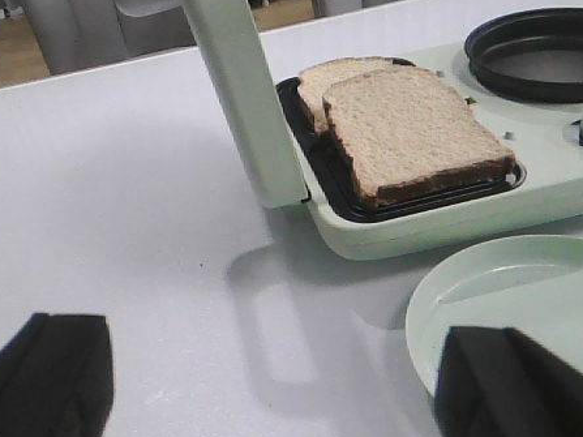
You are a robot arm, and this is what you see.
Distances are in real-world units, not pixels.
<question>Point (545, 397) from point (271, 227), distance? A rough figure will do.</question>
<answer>17 in</answer>
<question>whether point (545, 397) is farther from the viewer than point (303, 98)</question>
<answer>no</answer>
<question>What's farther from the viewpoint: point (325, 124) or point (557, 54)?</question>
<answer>point (557, 54)</answer>
